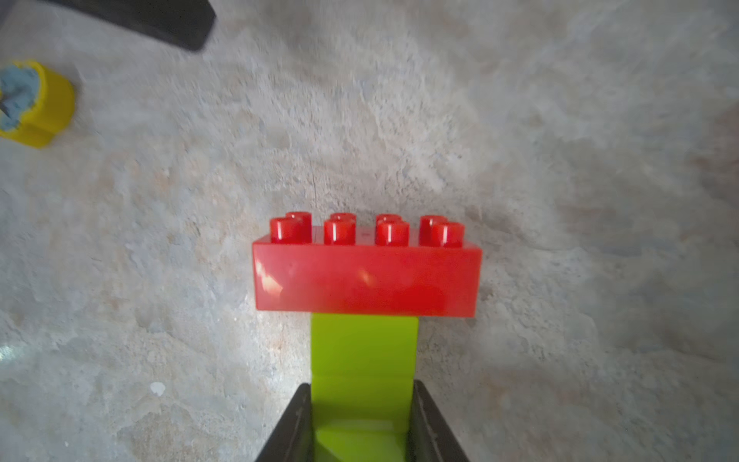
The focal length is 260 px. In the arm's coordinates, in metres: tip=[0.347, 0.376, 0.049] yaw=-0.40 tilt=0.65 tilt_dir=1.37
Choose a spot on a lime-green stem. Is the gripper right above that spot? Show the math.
Lime-green stem: pixel (364, 348)
Spot straight below the gripper: (359, 392)
Error right in the picture ≈ 0.005 m
Error up in the picture ≈ 0.017 m
Picture right, in the arm's axes = (cos(yaw), sin(yaw)) = (cos(-0.40), sin(-0.40)) = (0.921, -0.389)
Picture up, in the arm's axes = (-sin(yaw), cos(yaw)) = (0.389, 0.921)
Move = error right * picture right + error up * picture up = 0.005 * (0.921, -0.389) + 0.017 * (0.389, 0.921) = (0.011, 0.014) m
Target = tip + move = (0.347, 0.376) + (0.011, 0.014) = (0.358, 0.390) m
Length of the move = sqrt(0.011^2 + 0.014^2) = 0.018 m
Lined up (within 0.02 m)? 0.018 < 0.02, so yes
